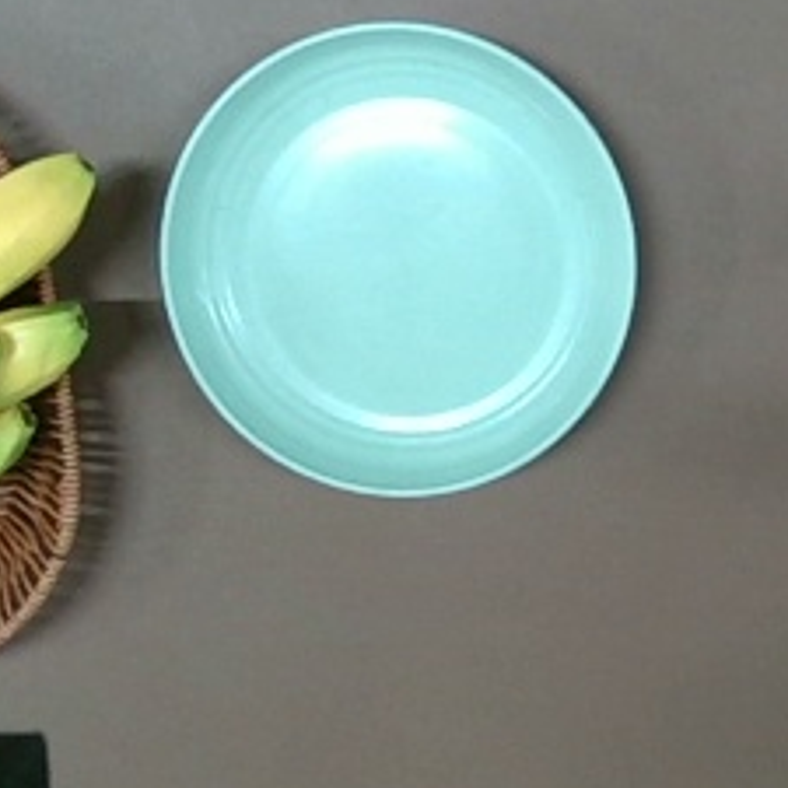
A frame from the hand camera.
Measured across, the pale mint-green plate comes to 7.8 inches.
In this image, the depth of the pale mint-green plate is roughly 22.8 inches.
